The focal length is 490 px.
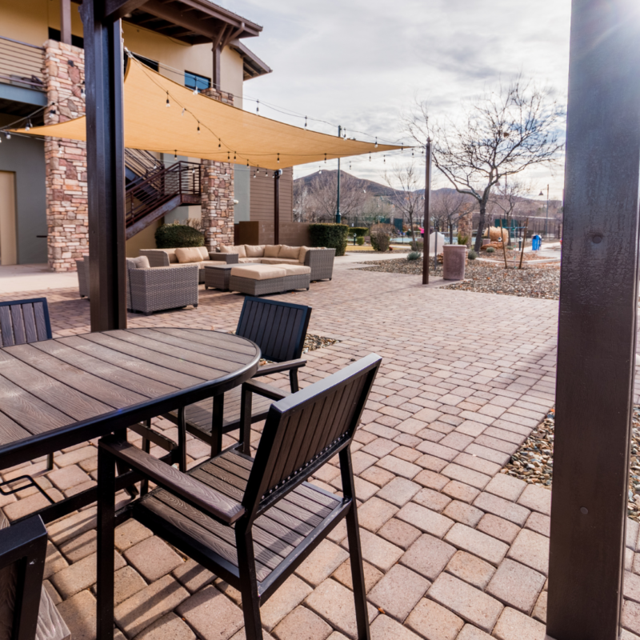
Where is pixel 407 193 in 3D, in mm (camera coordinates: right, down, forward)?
(4705, -6810, 26156)

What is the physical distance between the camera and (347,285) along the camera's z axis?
9734 mm

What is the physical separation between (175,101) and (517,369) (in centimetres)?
577

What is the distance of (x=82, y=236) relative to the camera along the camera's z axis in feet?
37.0

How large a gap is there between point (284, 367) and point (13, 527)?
161 centimetres

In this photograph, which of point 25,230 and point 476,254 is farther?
point 476,254

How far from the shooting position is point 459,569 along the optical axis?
1.74 meters

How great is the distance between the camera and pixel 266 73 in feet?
59.1

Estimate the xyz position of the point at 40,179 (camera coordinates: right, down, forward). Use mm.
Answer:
(-7396, -3714, 12883)

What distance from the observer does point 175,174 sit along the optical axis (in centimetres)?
1434

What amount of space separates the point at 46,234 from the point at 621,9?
574 inches

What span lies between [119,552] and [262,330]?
135 cm

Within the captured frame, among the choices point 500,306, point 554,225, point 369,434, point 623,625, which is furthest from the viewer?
point 554,225

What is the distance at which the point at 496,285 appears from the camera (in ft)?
33.4

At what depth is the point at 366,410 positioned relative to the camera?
3.21 meters

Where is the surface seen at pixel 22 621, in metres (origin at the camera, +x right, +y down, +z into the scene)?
(-0.42, 0.42, 0.69)

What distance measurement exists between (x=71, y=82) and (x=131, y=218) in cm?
323

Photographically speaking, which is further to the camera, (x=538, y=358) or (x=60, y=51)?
(x=60, y=51)

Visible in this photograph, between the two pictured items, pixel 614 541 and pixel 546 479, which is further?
pixel 546 479

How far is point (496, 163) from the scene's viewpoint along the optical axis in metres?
17.1

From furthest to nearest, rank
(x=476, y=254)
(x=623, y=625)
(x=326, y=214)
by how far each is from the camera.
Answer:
1. (x=326, y=214)
2. (x=476, y=254)
3. (x=623, y=625)

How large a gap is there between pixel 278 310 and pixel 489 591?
168cm

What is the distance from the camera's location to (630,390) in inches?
48.0
